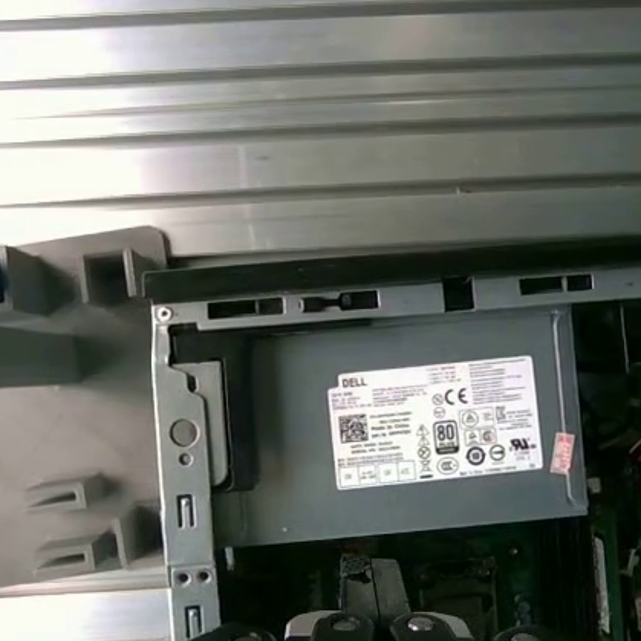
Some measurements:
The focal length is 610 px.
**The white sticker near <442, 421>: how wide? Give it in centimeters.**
4.2 cm or so.

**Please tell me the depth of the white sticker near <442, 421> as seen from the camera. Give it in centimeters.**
22.4 cm from the camera.

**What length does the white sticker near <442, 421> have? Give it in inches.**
close to 3.0 in

